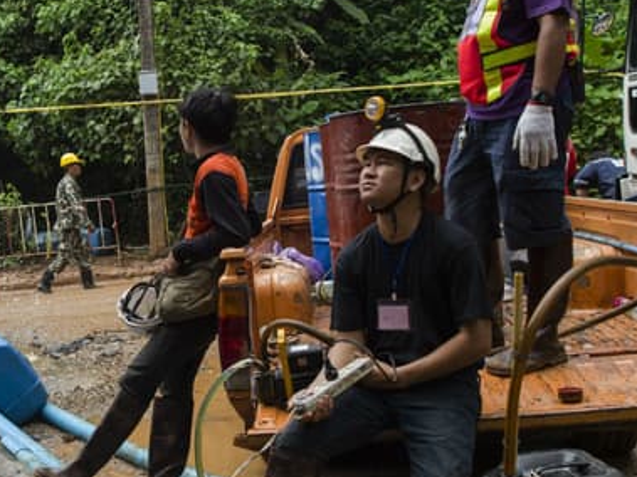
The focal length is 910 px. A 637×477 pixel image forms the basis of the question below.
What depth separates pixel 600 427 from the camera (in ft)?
11.0

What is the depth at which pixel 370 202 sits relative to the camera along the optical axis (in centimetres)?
321

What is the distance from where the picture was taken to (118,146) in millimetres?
14704

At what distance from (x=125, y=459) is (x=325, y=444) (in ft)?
8.07

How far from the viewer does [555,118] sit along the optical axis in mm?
3584

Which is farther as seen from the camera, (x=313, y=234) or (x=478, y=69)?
(x=313, y=234)

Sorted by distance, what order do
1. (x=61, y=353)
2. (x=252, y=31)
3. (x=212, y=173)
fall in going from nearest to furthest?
(x=212, y=173)
(x=61, y=353)
(x=252, y=31)

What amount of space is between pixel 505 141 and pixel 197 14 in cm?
1156

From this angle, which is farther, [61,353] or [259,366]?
[61,353]

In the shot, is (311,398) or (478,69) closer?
(311,398)

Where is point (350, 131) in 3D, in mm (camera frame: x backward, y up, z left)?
(-4763, 552, -159)

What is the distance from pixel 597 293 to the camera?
4943 mm

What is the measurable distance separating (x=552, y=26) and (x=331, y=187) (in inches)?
70.0

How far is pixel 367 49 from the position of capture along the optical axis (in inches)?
713

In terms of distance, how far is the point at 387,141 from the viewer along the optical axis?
3168mm

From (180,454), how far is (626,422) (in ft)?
6.75

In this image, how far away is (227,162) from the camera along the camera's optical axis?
4195 millimetres

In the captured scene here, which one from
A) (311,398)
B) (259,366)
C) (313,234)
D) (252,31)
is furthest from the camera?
(252,31)

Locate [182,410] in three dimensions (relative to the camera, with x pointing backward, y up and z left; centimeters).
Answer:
(-438, -83, 66)

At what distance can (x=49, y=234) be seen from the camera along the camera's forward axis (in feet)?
45.5

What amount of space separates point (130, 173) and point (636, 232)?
1186 cm

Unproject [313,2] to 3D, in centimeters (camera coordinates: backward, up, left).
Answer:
(-1538, 397, 10)

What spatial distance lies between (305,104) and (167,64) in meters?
2.43
